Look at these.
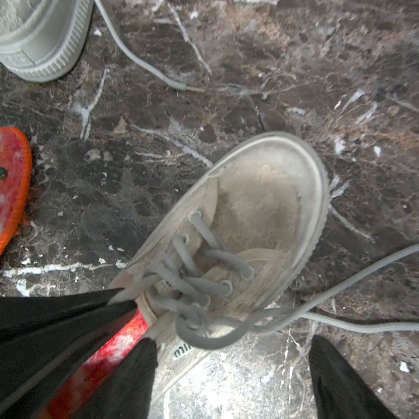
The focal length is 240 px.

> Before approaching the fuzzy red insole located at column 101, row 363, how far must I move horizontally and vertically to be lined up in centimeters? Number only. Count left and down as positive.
[10.2, 9.1]
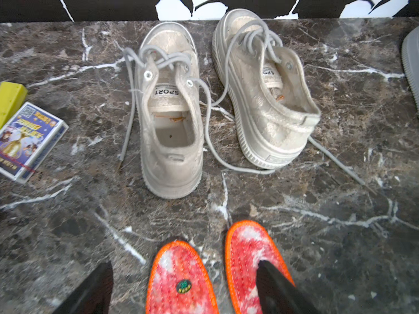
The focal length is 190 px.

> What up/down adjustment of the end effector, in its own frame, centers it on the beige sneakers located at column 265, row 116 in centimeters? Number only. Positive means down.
-3.3
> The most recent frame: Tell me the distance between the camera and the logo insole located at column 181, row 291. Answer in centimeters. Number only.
20.4
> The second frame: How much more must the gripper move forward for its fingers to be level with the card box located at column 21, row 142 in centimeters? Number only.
16.1
